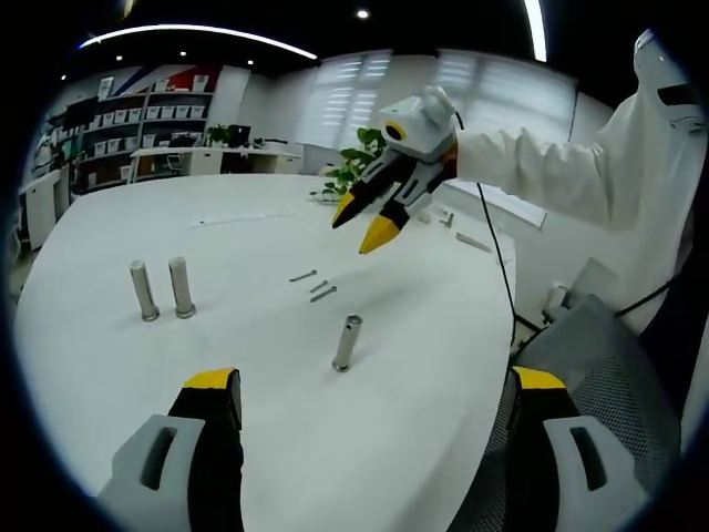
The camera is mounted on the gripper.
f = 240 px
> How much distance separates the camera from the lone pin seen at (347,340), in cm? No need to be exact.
20
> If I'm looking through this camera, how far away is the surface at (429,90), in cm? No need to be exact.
18
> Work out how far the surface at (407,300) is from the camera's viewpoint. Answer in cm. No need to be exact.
36
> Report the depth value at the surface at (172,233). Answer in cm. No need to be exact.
32
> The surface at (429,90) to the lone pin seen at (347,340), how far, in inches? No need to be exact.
10
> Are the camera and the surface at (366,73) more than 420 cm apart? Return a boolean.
False
